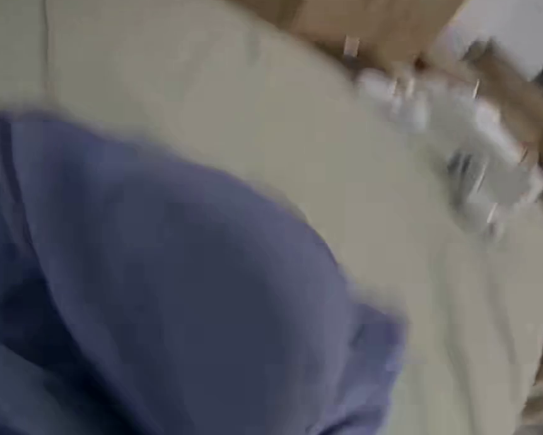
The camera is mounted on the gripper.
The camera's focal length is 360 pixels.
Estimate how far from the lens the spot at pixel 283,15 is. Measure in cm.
Estimated at 59cm.
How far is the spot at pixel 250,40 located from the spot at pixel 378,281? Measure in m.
Looks like 0.40m.
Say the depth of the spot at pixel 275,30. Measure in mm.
Depth: 584mm.
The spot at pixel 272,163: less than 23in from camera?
Yep
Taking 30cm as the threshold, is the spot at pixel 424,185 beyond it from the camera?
Yep
